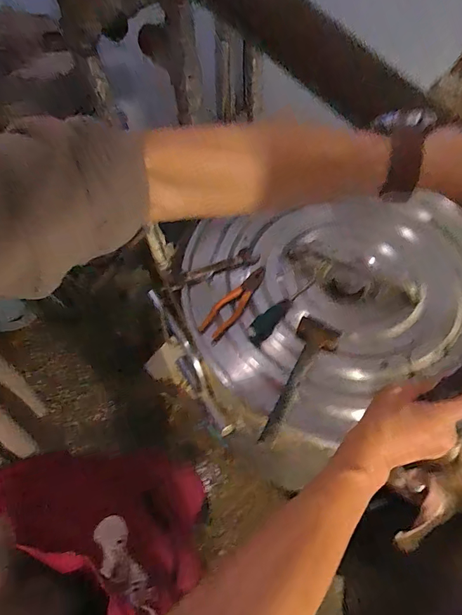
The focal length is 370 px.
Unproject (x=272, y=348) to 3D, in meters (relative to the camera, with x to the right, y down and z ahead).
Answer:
(0.081, 0.080, 0.728)

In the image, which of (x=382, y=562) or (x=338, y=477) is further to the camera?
(x=382, y=562)

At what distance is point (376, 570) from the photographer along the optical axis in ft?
3.183

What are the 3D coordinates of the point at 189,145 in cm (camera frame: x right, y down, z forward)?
(-3.0, -11.6, 26.7)

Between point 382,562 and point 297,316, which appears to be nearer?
point 297,316

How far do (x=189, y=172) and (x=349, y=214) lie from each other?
2.046ft

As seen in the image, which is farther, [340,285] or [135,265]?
[135,265]

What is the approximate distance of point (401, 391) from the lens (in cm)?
42.7

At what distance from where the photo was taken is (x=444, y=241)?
844 millimetres

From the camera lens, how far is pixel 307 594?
309 mm

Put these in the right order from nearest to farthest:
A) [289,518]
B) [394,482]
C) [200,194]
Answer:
[200,194]
[289,518]
[394,482]

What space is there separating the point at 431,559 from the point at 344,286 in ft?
2.295

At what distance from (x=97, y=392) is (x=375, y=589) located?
1.169 meters

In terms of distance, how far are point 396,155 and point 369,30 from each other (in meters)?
0.405

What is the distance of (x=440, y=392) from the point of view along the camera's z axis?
0.397 m

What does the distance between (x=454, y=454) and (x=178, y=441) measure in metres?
1.245

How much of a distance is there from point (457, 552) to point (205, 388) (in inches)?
28.04

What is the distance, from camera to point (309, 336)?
694 millimetres

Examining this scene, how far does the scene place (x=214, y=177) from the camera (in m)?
0.291

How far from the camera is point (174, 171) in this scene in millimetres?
283

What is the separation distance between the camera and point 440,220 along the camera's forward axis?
801mm

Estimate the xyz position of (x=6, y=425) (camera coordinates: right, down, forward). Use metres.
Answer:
(-0.152, 0.080, 0.252)

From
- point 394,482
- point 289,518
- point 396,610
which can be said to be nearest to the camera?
point 289,518
